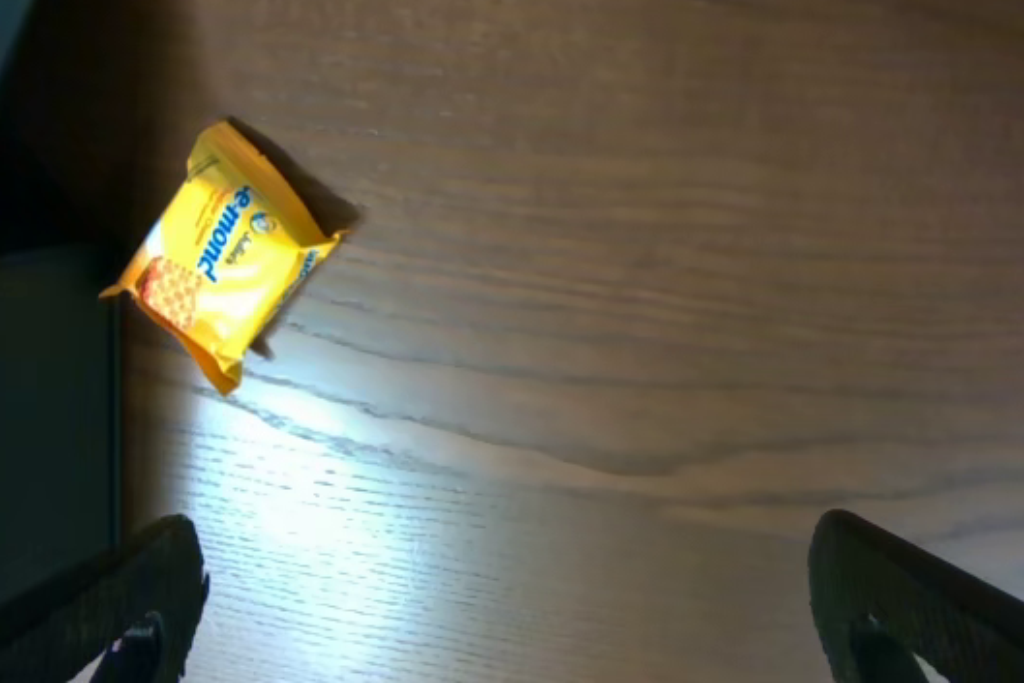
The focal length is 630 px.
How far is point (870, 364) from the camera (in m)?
0.234
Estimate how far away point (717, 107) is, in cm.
21.7
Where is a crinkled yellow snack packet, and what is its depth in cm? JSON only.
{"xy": [237, 244], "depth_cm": 21.9}
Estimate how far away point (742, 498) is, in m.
0.252
